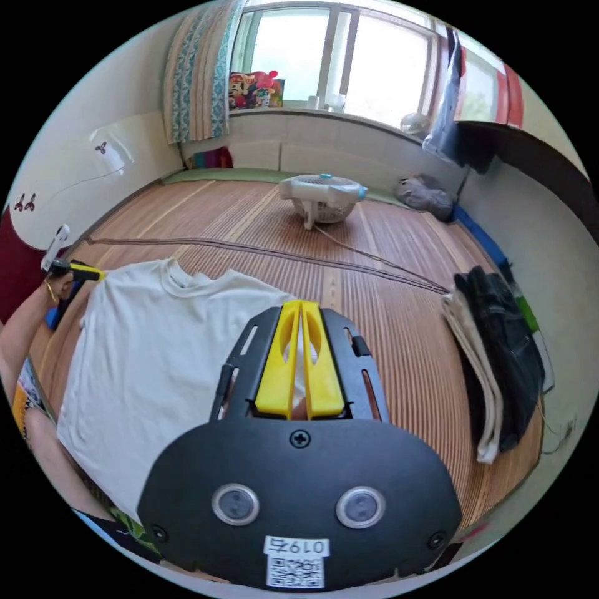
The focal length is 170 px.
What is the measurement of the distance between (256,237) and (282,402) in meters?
0.55

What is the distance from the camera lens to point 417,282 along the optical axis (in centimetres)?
46.5

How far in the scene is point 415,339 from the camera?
341 millimetres

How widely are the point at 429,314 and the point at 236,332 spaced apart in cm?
46.9

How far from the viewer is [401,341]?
1.101ft

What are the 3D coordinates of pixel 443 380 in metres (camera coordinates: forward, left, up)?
(0.281, -0.305, -0.166)

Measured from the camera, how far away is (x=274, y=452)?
40mm

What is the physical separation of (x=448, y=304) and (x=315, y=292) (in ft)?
1.21

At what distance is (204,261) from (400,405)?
1.841 ft

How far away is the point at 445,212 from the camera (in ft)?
2.86

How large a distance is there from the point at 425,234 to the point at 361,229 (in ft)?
1.27

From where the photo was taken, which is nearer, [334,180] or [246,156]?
[334,180]

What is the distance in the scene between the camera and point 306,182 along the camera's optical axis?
55.6 centimetres

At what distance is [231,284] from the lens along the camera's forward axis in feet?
1.24

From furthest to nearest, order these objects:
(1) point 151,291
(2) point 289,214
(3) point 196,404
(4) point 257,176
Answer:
(4) point 257,176, (2) point 289,214, (1) point 151,291, (3) point 196,404

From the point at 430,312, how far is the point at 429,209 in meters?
0.96

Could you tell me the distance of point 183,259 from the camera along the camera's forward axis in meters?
0.43

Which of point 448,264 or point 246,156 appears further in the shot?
point 246,156

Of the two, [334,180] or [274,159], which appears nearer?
[334,180]

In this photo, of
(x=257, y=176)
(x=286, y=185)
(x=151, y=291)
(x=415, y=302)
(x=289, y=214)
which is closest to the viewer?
(x=151, y=291)

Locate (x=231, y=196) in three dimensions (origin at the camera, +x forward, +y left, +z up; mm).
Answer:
(740, 350, 534)

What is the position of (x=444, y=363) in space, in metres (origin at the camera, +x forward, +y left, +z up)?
(0.306, -0.325, -0.136)

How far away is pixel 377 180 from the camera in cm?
108.3
